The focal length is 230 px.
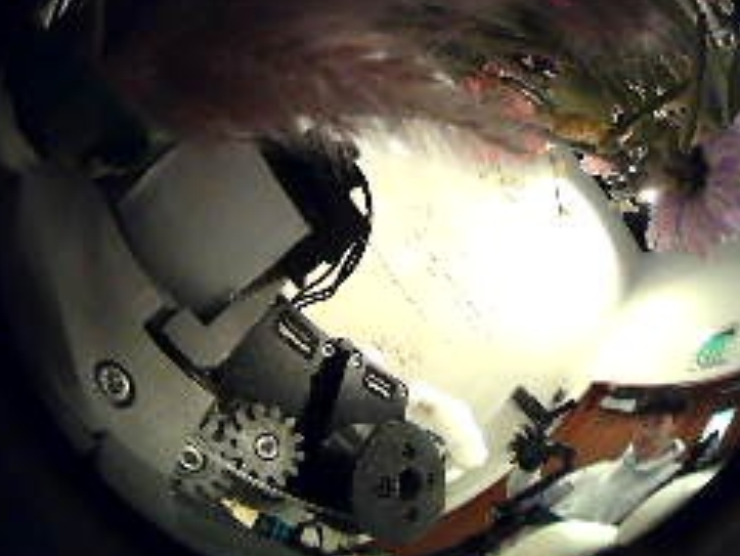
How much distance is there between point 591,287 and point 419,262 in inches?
55.07

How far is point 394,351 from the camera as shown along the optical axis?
136.1 cm

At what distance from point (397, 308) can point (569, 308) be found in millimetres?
1229

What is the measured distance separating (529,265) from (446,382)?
35.96 inches

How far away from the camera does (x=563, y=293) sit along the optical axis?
1.372 m

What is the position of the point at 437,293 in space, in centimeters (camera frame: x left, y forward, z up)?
(-39.1, 139.0, -10.4)

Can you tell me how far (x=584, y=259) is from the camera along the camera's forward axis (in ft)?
4.562

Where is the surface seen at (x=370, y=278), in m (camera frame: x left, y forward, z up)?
(0.001, 1.402, -0.002)

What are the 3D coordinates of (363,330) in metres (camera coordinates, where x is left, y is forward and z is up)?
(0.037, 1.375, -0.295)

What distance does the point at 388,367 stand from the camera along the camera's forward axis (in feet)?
4.457

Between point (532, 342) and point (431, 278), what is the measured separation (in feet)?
2.671

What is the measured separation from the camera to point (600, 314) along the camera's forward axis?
1356 mm

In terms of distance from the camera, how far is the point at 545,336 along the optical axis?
1.352 meters

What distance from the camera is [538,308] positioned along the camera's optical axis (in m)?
1.364

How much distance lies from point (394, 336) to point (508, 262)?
85.2 cm

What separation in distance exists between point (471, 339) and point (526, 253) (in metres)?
0.687

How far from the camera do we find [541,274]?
4.538 feet

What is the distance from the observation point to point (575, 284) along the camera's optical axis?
4.517ft
